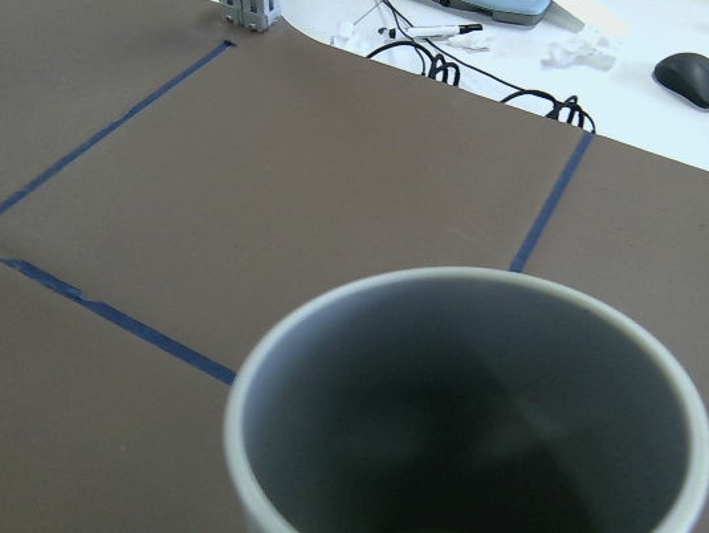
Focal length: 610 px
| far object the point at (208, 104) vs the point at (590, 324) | the point at (208, 104) |
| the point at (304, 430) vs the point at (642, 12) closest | the point at (304, 430) |
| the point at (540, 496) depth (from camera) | 16.4 cm |
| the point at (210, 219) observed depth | 51.5 cm |
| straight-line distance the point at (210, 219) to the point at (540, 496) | 40.3 cm |
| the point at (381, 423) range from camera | 16.8 cm |
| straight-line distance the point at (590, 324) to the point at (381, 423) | 6.2 cm |
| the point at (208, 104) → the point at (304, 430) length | 52.3 cm |
